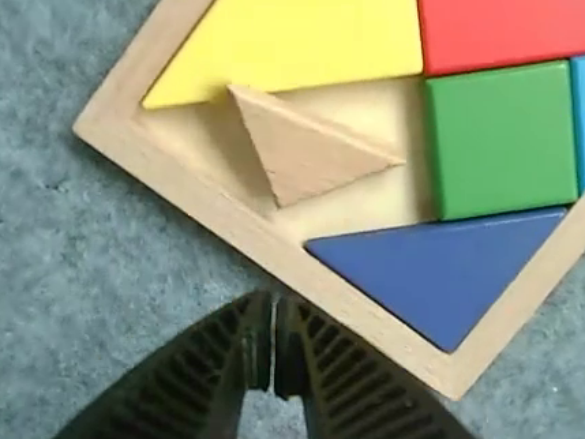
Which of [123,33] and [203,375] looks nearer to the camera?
[203,375]

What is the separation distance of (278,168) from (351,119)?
0.072 feet

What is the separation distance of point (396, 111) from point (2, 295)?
0.112 m

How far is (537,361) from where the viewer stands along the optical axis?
0.548 ft

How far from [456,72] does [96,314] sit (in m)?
0.110

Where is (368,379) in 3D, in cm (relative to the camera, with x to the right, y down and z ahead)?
(1.2, 2.5, 9.8)

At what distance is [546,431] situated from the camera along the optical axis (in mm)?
171

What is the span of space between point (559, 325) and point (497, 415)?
3.0cm

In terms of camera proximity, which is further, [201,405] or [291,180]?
[291,180]

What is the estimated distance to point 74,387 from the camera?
0.169 meters

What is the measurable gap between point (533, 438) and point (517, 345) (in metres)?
0.028

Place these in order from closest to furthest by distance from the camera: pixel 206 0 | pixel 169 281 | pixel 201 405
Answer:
pixel 201 405
pixel 206 0
pixel 169 281

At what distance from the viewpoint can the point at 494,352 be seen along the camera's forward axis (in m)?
0.159

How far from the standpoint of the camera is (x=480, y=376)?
168 millimetres

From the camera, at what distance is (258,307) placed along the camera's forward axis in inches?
4.60

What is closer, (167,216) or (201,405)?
(201,405)

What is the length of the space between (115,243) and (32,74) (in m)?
0.046

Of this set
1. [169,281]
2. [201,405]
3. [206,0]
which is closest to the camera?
[201,405]

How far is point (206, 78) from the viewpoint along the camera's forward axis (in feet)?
0.476

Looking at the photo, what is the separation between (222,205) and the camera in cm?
15.4

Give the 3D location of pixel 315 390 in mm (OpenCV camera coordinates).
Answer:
(4, 26, 96)

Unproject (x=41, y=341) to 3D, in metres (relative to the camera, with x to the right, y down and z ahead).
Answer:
(-0.066, 0.032, 0.166)

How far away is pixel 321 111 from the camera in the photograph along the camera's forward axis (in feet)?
0.498
